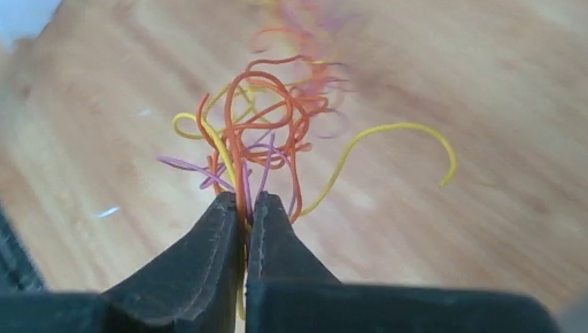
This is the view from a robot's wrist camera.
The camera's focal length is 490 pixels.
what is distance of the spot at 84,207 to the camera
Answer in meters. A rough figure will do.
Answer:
0.50 meters
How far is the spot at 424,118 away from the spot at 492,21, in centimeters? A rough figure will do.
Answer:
8 centimeters
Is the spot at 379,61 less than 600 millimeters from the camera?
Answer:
Yes
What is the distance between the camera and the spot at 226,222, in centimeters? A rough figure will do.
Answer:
12 centimeters
